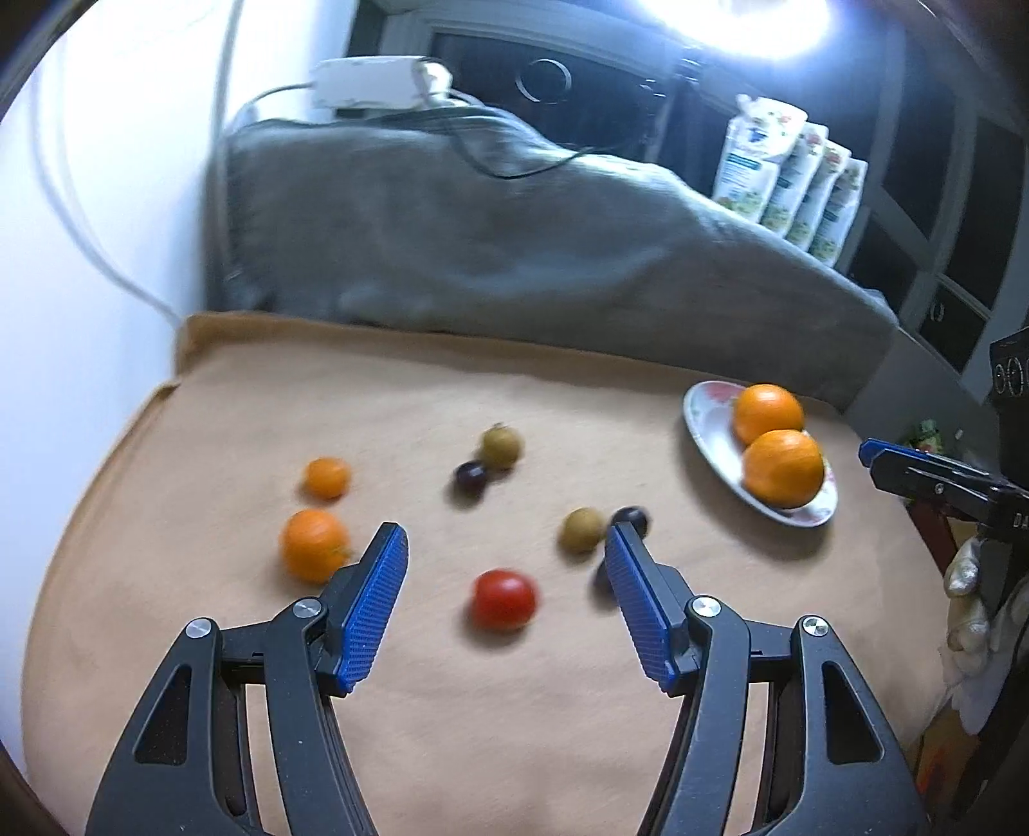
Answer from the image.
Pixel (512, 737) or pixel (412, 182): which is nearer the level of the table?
Pixel (512, 737)

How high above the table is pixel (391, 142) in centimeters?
About 18 centimetres

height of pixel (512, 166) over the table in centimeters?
About 17 centimetres

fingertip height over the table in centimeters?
About 8 centimetres

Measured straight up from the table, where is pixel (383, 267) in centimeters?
About 7 centimetres

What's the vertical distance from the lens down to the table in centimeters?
About 19 centimetres

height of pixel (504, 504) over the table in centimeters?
About 0 centimetres

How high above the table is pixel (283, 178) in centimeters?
About 15 centimetres

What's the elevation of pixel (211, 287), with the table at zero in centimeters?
About 5 centimetres

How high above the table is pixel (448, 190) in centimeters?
About 14 centimetres

